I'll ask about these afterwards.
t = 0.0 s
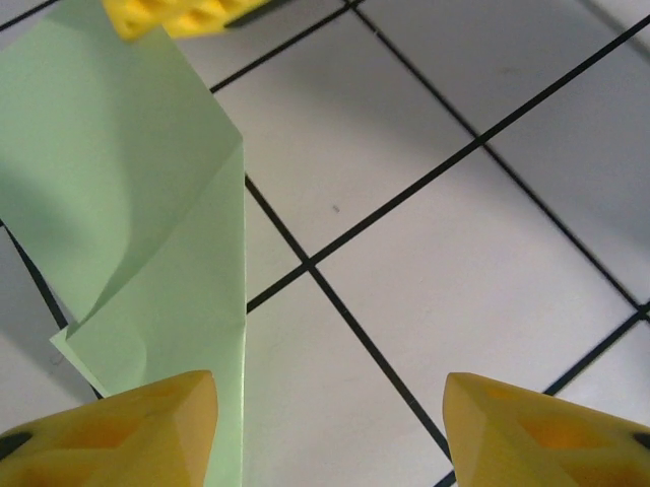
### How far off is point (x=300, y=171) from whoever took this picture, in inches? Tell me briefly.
7.3 in from the camera.

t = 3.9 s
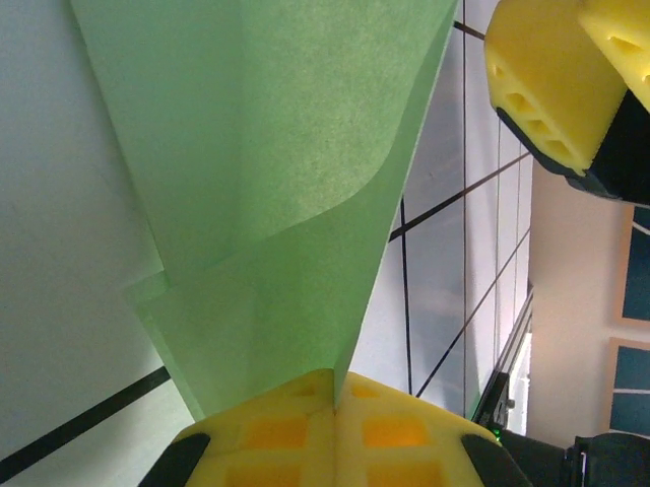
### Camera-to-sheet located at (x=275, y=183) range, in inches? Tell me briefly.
Estimated at 4.1 in.

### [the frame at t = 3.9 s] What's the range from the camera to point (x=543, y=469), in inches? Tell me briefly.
Close to 12.3 in.

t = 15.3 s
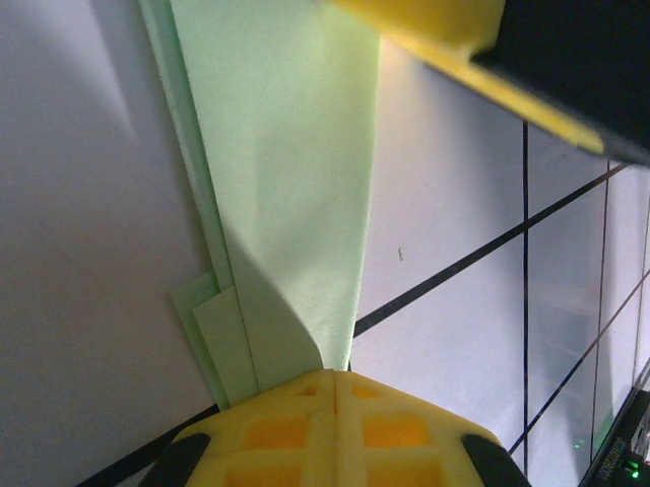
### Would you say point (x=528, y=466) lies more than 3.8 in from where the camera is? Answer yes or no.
yes

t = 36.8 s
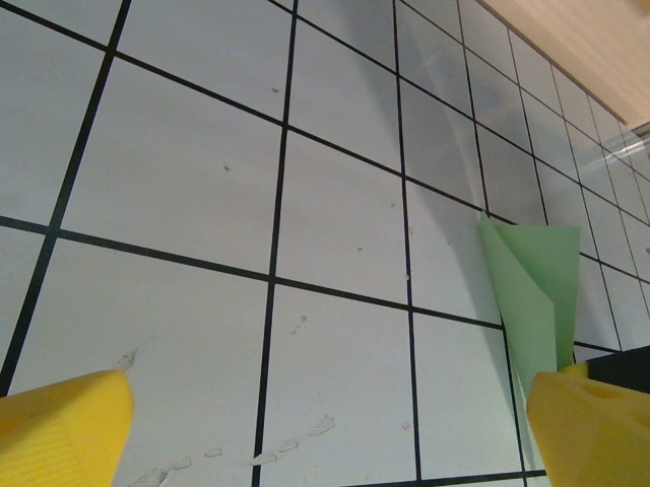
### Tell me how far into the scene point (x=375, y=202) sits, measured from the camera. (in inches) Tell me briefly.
Depth: 10.8 in.

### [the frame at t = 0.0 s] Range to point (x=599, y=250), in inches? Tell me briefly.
Approximately 6.8 in.

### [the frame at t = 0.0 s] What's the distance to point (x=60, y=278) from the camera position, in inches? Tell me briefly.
Around 6.8 in.

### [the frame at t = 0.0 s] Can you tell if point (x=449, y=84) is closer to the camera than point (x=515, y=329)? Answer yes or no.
no

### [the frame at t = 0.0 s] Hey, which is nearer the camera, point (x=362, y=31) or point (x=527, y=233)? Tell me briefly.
Point (x=527, y=233), I think.

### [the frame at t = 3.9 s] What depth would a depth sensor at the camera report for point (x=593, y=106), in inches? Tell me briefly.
It's 5.2 in away.

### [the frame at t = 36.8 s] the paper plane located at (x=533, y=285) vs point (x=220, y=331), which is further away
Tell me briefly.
The paper plane located at (x=533, y=285), it's more distant.

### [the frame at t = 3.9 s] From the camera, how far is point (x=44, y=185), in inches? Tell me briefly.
Point (x=44, y=185) sits about 2.7 in away.

